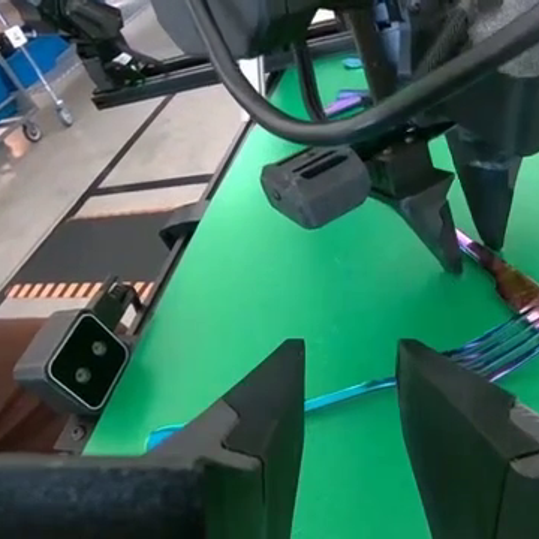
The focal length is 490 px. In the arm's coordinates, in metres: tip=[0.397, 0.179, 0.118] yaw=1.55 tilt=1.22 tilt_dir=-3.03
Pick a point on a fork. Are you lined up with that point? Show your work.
Fork: at (494, 354)
Where the gripper would land if lowered straight down: (440, 537)
Error right in the picture ≈ 0.041 m
Error up in the picture ≈ 0.074 m
Picture right, in the arm's axes = (cos(yaw), sin(yaw)) = (cos(1.55), sin(1.55)) = (0.021, 1.000)
Picture up, in the arm's axes = (-sin(yaw), cos(yaw)) = (-1.000, 0.021)
Move = error right × picture right + error up × picture up = 0.041 × (0.021, 1.000) + 0.074 × (-1.000, 0.021) = (-0.073, 0.043) m
Goal = tip + move = (0.397, 0.179) + (-0.073, 0.043) = (0.324, 0.222) m
Length of the move = √((-0.073)² + 0.043²) = 0.085 m
Lined up (within 0.02 m)? 0.085 ≥ 0.02, so no
